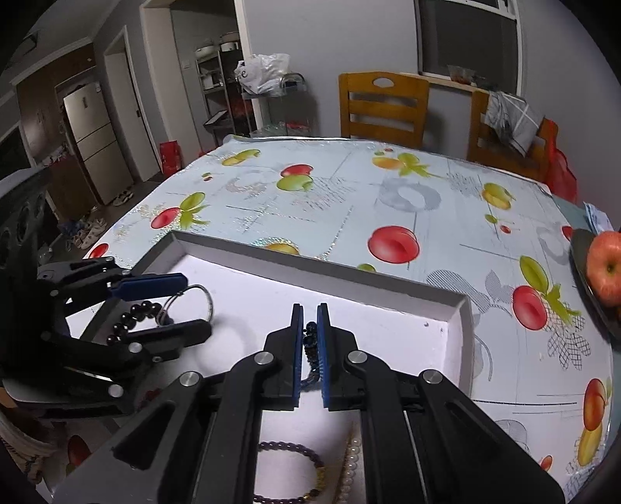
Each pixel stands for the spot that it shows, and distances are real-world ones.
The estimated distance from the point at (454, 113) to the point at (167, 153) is 226 cm.
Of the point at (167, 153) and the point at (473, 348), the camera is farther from the point at (167, 153).
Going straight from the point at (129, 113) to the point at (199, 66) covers 126 cm.
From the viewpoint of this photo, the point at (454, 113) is 81 cm away.
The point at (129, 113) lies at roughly 202 cm from the camera.
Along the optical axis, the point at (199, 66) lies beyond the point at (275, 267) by 147 cm.
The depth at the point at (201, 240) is 23 cm.
